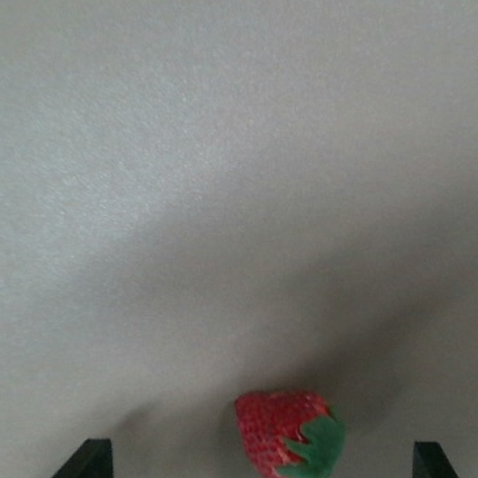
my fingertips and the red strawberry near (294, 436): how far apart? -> 18 millimetres.
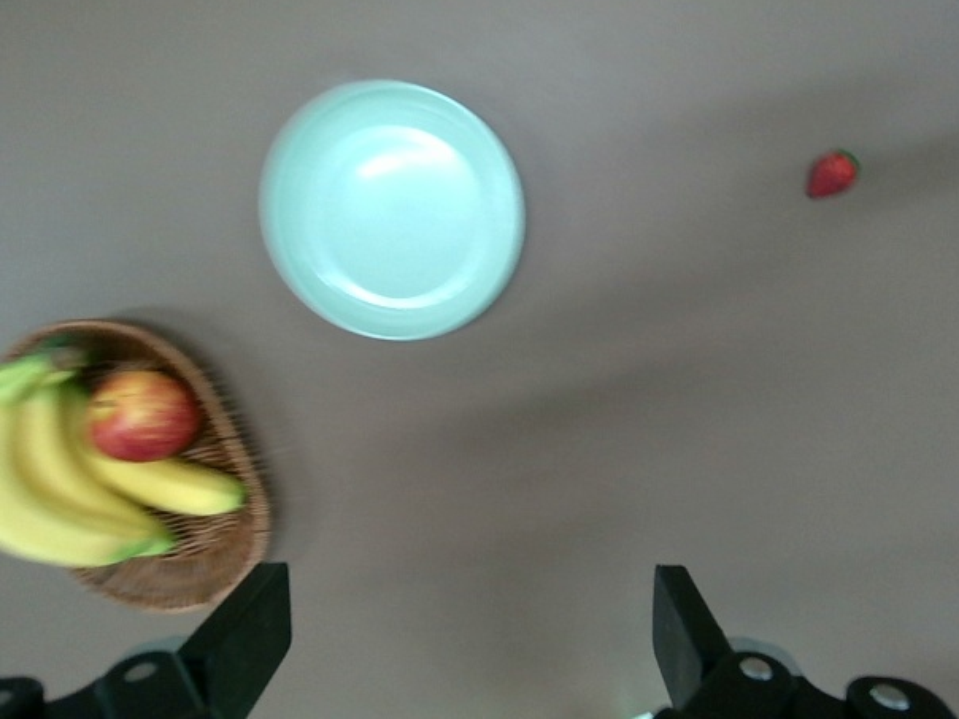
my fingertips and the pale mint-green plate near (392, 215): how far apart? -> 381 millimetres.
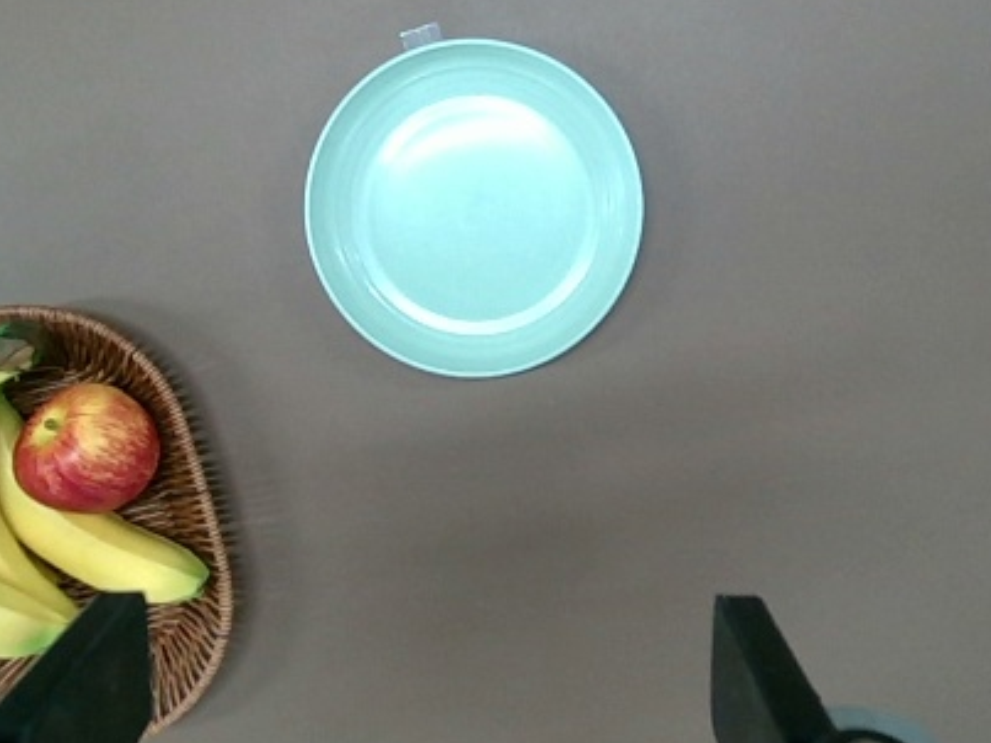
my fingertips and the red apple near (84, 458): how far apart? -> 430 millimetres.
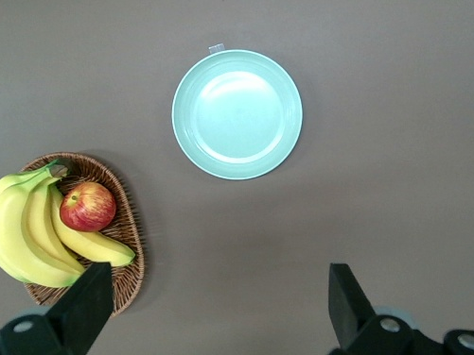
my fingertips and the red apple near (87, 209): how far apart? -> 429 millimetres.
